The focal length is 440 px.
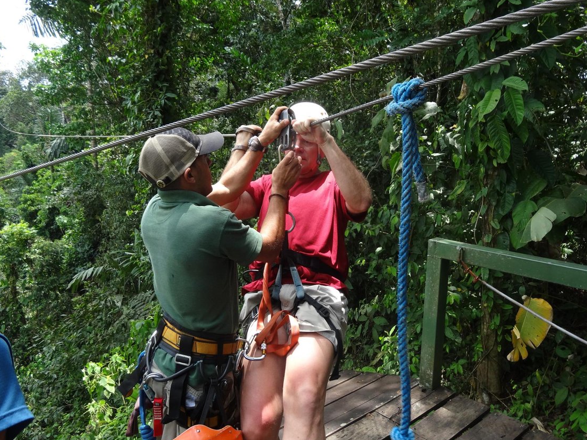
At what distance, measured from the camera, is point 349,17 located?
6.27 m

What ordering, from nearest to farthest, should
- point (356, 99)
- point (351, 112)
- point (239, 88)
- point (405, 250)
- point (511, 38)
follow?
point (405, 250) → point (351, 112) → point (511, 38) → point (356, 99) → point (239, 88)

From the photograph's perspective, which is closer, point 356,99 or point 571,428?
point 571,428

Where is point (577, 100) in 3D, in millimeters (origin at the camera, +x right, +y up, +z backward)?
(2047, 861, -3117)

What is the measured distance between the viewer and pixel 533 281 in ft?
9.95

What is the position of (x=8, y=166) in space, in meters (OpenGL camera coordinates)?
(-17.86, 3.37, -27.50)

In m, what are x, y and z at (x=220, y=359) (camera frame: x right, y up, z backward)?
(-0.27, -0.51, -1.61)

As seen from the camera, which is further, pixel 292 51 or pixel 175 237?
pixel 292 51

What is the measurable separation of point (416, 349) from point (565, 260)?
1.30 m

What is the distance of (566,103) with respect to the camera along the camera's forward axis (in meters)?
2.89

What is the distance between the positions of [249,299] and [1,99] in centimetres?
4173

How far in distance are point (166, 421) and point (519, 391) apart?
97.2 inches

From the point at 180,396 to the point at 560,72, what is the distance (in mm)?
2803

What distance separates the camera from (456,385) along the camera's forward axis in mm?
3290

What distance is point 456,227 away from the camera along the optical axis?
3.01 m

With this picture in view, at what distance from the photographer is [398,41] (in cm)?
398

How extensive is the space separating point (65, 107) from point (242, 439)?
1515cm

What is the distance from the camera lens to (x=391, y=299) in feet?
12.3

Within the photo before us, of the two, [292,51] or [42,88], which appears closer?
[292,51]

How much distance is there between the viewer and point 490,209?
2.63 metres

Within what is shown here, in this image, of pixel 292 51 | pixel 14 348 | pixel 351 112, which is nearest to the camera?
pixel 351 112

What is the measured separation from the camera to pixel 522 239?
90.0 inches

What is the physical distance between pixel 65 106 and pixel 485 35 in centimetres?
1515
